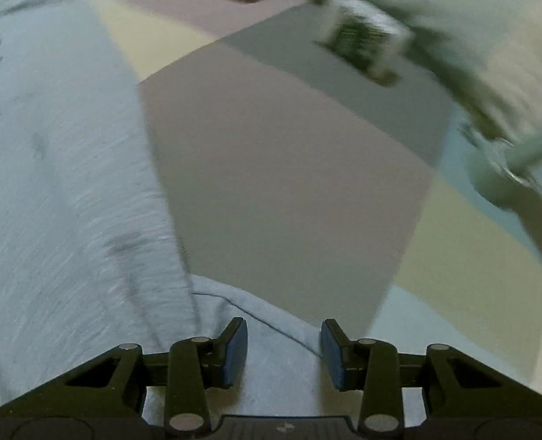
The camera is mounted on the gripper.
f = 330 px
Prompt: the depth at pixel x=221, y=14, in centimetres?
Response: About 31.7 centimetres

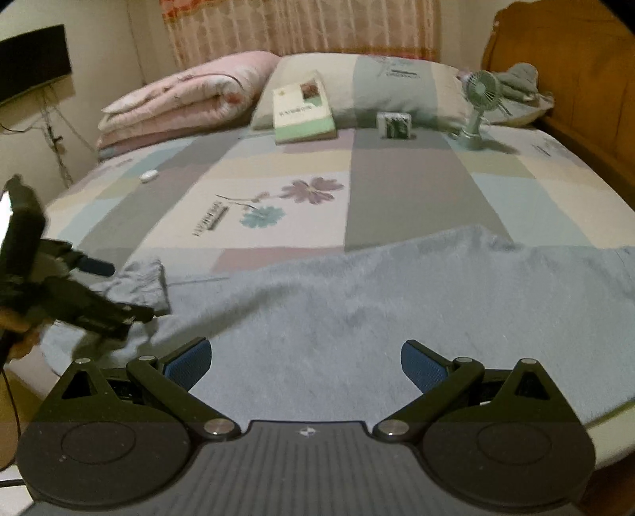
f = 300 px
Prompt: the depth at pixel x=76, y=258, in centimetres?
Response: About 24.0 centimetres

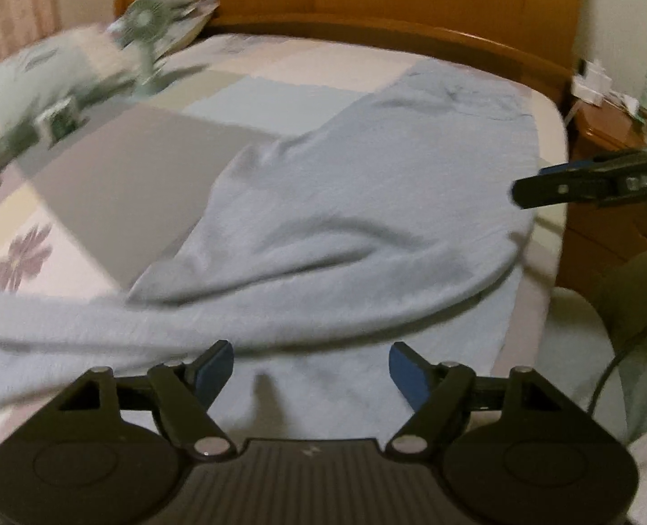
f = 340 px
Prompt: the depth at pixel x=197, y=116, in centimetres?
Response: About 41.7 centimetres

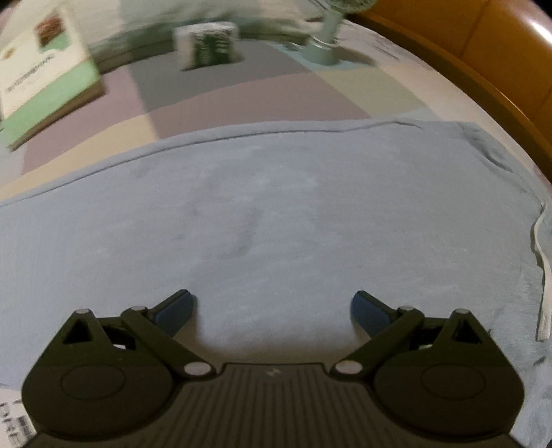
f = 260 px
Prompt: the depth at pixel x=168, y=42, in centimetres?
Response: About 31.1 centimetres

